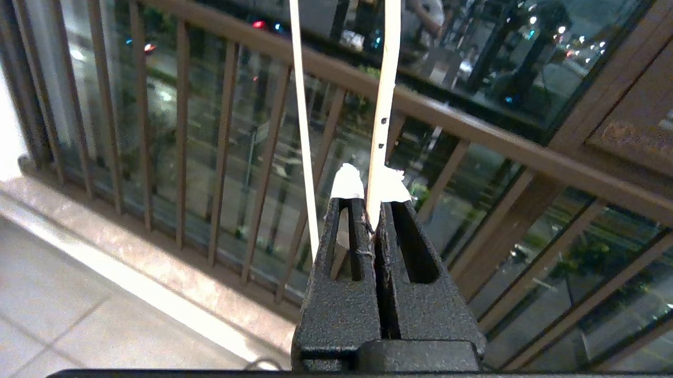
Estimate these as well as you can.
(1) Depth estimate for the point at <437, 121>, please. (Unit: millimetres)
Solution: 579 mm
(2) is the point at <484, 33> behind the point at <163, 296> depth-wise
True or false?
Solution: False
(3) does the point at <182, 186> sit further than 410 mm away from the lens
True or false?
Solution: True
(4) From the camera, how far is the point at <639, 328>, in millimetres?
Solution: 682 mm
(5) Tell me the distance from the camera to the point at <84, 285>. (Unit: millimetres)
Solution: 1334 mm
(6) Give the depth of the point at <135, 81> relative to the camera. (Unit: millimetres)
Solution: 881 mm
(7) The point at <163, 296> to the point at <484, 33>, how far, in millimetres?
Solution: 1199 mm
